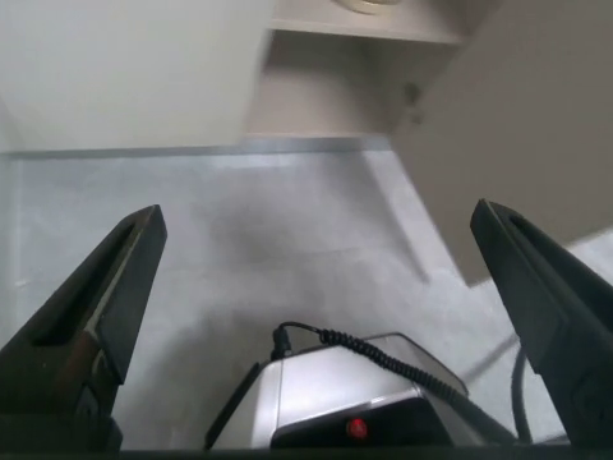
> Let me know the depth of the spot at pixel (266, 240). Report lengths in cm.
Along the camera's viewing axis, the spot at pixel (266, 240) is 89.1 centimeters out.
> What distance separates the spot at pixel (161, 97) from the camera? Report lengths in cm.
The camera is separated from the spot at pixel (161, 97) by 64.3 centimeters.
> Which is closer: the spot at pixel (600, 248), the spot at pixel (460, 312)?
In the depth comparison of the spot at pixel (600, 248) and the spot at pixel (460, 312), the closer one is the spot at pixel (460, 312).
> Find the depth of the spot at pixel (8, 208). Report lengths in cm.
The range from the camera to the spot at pixel (8, 208) is 71.8 centimeters.
